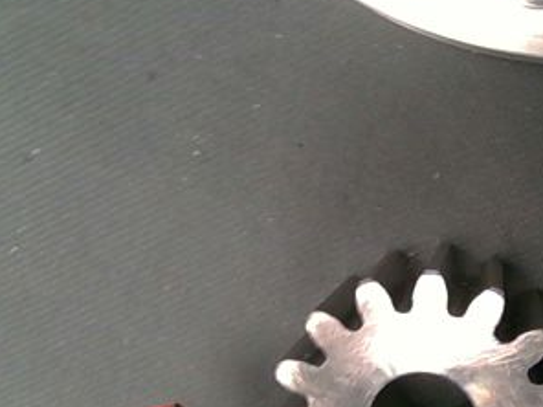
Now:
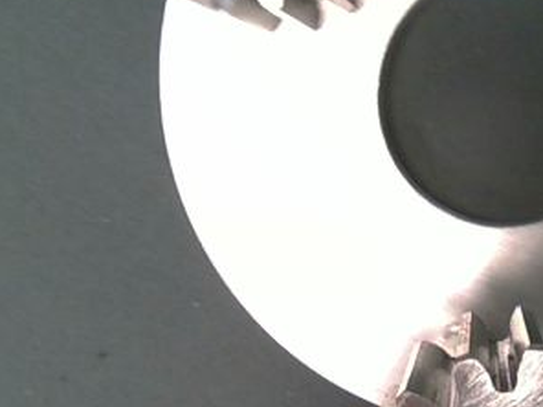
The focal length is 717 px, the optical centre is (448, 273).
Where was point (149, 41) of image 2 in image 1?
out of view
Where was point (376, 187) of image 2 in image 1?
out of view
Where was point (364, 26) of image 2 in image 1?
out of view
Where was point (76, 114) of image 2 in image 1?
out of view
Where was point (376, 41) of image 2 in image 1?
out of view
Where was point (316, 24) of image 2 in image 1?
out of view
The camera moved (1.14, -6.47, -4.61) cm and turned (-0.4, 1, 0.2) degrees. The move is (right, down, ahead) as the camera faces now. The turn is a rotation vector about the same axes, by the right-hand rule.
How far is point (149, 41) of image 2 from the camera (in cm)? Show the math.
Match in image 1: out of view, so can't triangulate
Depth by eye ≈ 14.1 cm
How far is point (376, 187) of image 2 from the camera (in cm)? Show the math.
Match in image 1: out of view, so can't triangulate
Depth by eye ≈ 14.3 cm
